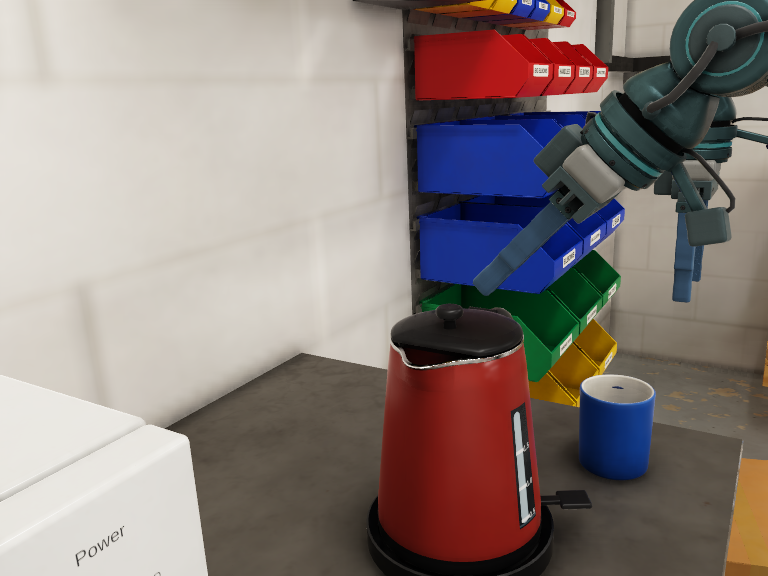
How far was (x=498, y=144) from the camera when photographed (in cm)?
129.8

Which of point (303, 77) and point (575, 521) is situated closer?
point (575, 521)

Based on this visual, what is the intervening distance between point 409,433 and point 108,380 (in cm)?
43.9

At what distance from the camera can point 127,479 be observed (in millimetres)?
288

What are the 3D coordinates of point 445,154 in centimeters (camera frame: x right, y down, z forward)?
(12.7, -27.6, 136.2)

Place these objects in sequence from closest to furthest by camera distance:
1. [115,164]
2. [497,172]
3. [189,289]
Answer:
[115,164]
[189,289]
[497,172]

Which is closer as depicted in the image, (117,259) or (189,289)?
(117,259)

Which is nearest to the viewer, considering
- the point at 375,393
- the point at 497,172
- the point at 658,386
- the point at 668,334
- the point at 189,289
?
the point at 189,289

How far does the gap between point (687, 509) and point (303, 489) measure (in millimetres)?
407

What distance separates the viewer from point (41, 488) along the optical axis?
0.277m

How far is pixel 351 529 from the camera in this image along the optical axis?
66.9 cm

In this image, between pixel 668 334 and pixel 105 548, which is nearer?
pixel 105 548

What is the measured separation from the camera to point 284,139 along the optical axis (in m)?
1.048

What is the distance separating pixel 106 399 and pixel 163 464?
0.565m

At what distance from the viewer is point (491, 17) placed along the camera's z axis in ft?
4.942

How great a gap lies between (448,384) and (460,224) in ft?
2.882

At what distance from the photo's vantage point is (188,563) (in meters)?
0.325

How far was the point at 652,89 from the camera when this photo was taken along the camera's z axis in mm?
428

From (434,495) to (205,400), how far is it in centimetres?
50.1

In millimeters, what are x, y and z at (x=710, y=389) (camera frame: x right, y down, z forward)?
(1462, 455, 2950)

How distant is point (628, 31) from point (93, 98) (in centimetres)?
282.1

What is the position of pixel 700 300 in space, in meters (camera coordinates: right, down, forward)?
(1.503, 0.059, 3.129)

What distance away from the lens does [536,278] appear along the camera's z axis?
4.364ft
